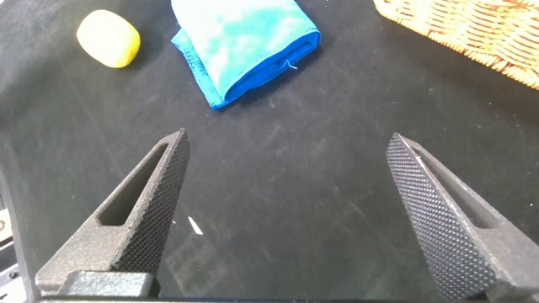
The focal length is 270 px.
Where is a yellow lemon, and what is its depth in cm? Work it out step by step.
Pixel: (107, 34)
Edge pixels: (82, 21), (135, 56)
Size in pixels = sqrt((135 - 82)^2 + (56 - 21)^2) = 64 px
Physical size: about 7.5 cm
Depth = focal length * physical size / size in pixels = 270 * 7.5 / 64 = 31.6 cm
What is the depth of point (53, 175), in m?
0.35
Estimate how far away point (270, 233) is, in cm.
22.9
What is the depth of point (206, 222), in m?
0.25
